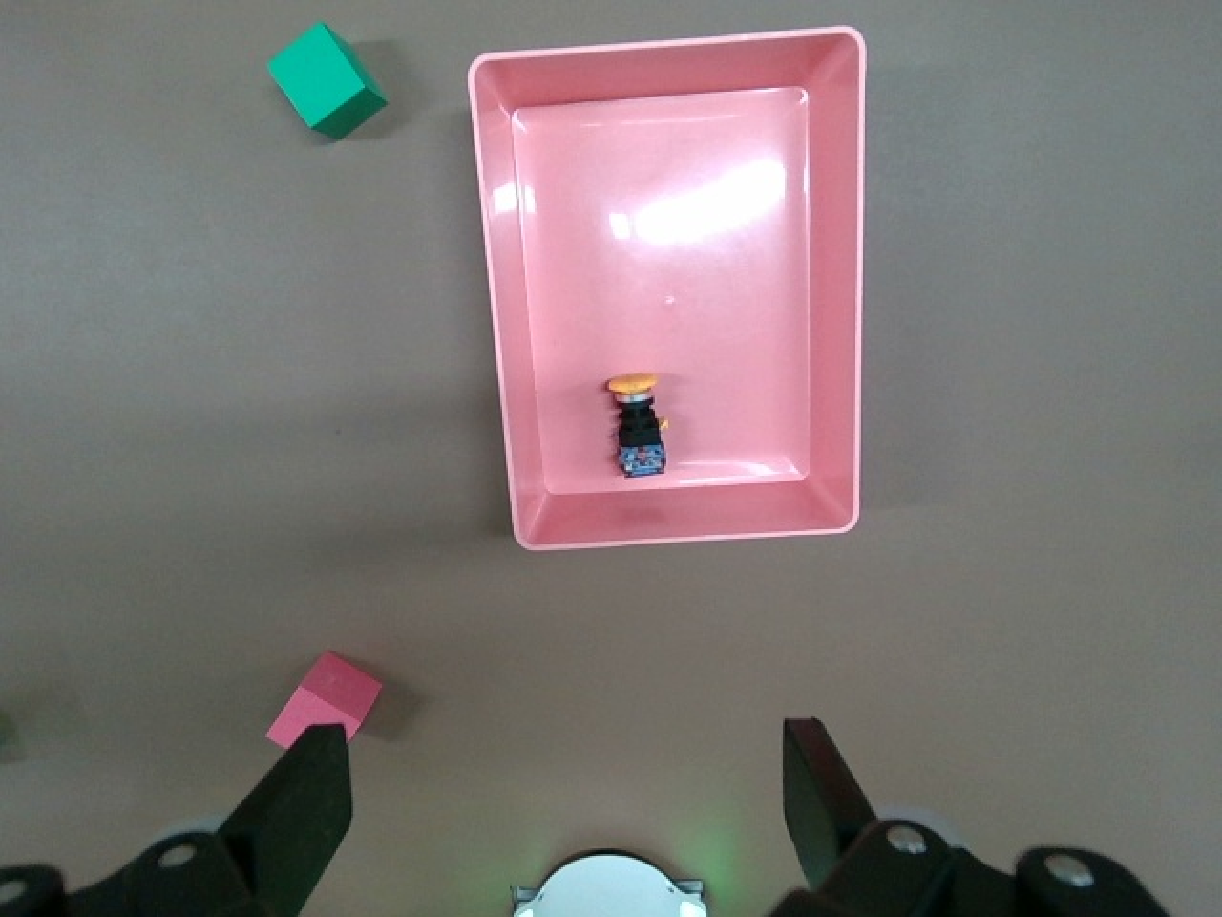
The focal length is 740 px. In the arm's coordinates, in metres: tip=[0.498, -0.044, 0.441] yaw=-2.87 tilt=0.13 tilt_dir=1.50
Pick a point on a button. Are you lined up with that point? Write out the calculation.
Button: at (640, 426)
Where the gripper would land: (620, 408)
Gap right in the image ≈ 0.016 m
Gap up in the image ≈ -0.015 m
Image right, in the arm's axes = (cos(yaw), sin(yaw)) = (cos(-2.87), sin(-2.87)) = (-0.963, -0.268)
Image up, in the arm's axes = (-sin(yaw), cos(yaw)) = (0.268, -0.963)
Move = gap right × image right + gap up × image up = 0.016 × (-0.963, -0.268) + (-0.015) × (0.268, -0.963) = (-0.019, 0.010) m
Target = tip + move = (0.498, -0.044) + (-0.019, 0.010) = (0.479, -0.034) m
Distance to move = √((-0.019)² + 0.010²) = 0.021 m
Lined up (within 0.02 m)? 0.021 ≥ 0.02, so no
